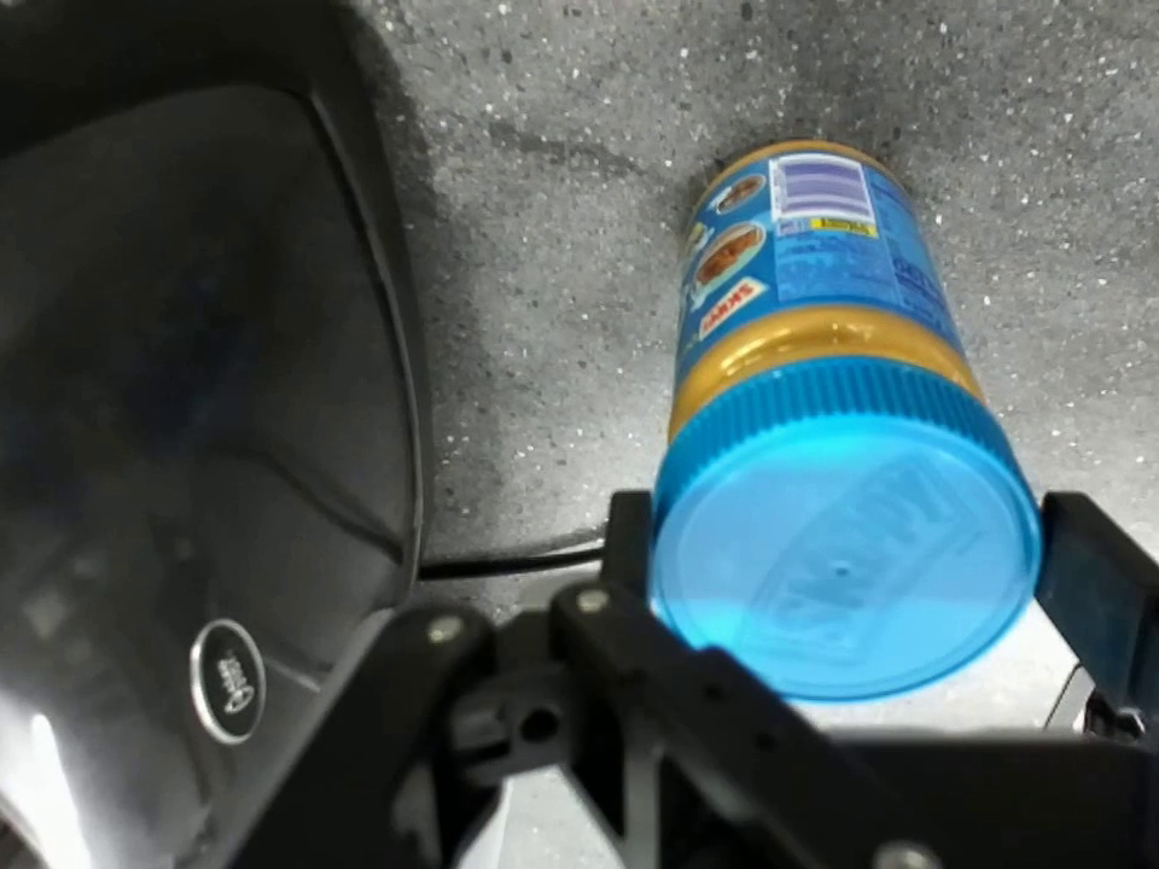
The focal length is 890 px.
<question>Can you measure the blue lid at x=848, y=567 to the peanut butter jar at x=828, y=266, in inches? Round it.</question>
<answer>3 in.</answer>
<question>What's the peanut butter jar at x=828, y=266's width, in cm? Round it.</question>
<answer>7 cm.</answer>
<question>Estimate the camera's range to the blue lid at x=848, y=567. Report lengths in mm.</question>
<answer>159 mm.</answer>
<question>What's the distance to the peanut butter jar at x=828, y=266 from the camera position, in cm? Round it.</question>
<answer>20 cm.</answer>
